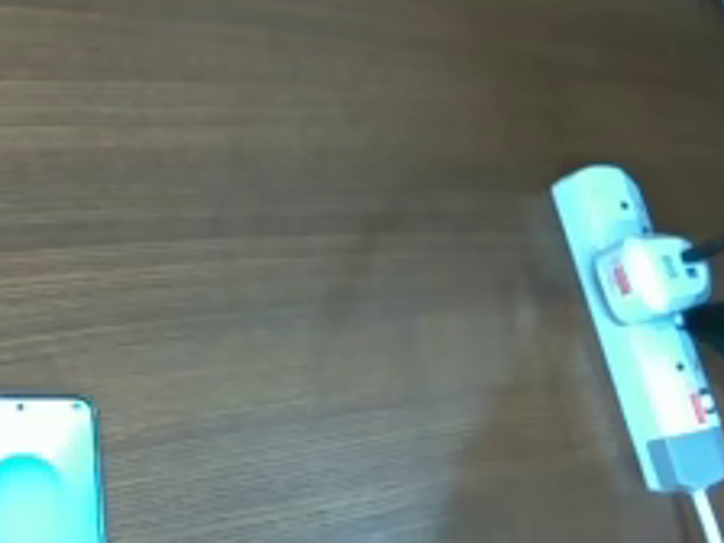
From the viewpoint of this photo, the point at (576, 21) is 78.3 centimeters away.
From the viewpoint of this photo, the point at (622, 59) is 79.8 centimeters away.
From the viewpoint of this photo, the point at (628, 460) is 65.8 centimeters away.
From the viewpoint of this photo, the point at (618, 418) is 66.6 centimeters away.
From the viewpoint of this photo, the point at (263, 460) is 51.5 centimeters away.
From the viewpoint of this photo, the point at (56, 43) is 52.4 centimeters away.
